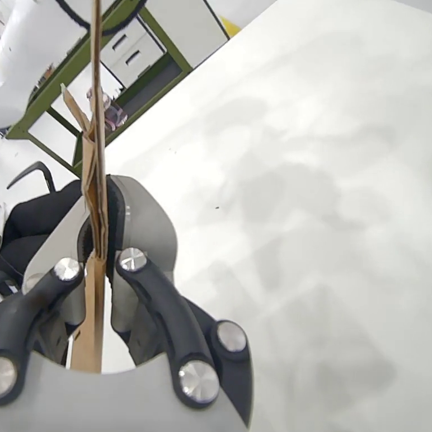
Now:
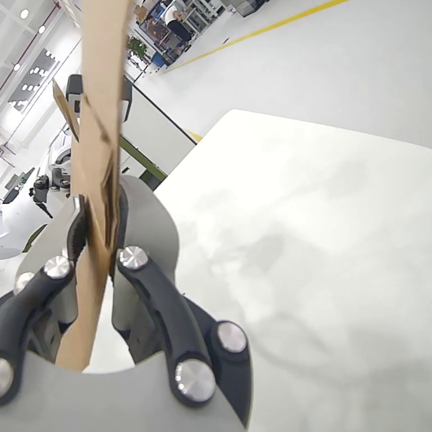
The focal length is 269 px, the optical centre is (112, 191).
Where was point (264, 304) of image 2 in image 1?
[329, 236]
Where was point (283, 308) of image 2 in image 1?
[356, 246]
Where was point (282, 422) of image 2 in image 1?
[335, 368]
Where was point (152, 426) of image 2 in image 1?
on the gripper
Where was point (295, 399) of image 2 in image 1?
[358, 349]
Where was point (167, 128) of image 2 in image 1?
[194, 3]
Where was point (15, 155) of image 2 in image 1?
[5, 26]
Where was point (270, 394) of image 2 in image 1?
[324, 336]
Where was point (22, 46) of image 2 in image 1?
out of view
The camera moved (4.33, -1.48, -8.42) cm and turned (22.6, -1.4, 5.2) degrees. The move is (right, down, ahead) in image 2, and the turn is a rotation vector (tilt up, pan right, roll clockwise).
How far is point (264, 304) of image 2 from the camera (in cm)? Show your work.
Match in image 1: (329, 236)
Lens distortion: too large to triangulate
Estimated depth ≈ 27.9 cm
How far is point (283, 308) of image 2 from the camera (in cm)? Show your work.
Match in image 1: (356, 246)
Lens distortion: too large to triangulate
Estimated depth ≈ 25.9 cm
